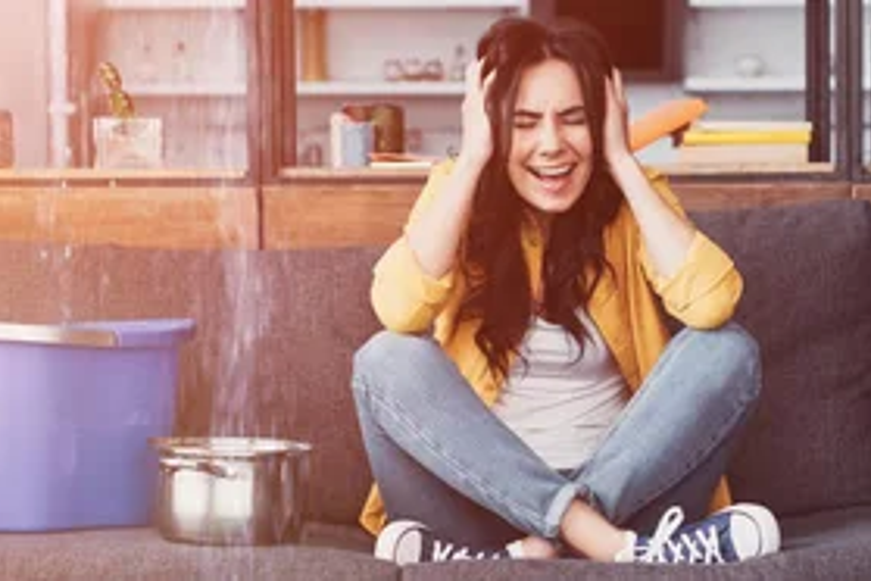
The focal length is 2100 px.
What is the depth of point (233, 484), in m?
2.441
